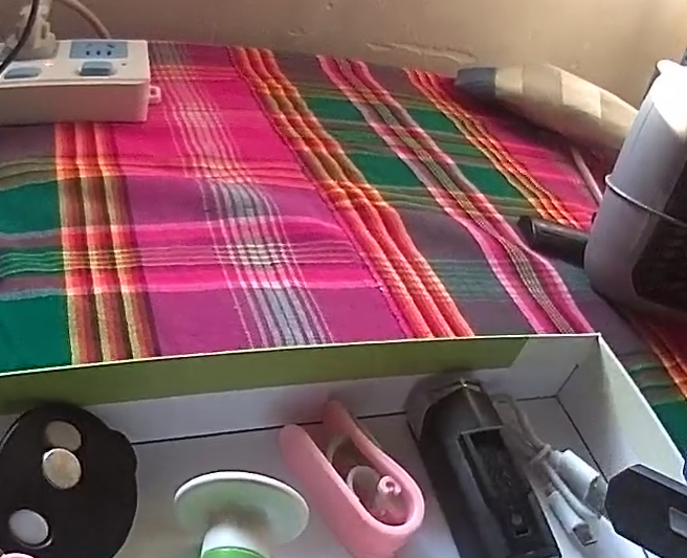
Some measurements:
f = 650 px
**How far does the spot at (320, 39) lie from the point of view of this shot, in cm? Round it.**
53 cm

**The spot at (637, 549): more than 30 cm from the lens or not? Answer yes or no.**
no

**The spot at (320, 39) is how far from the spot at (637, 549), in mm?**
457 mm

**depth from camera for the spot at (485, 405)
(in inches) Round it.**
8 in

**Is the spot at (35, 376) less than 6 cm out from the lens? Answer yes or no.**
no

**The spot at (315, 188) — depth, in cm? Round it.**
33 cm

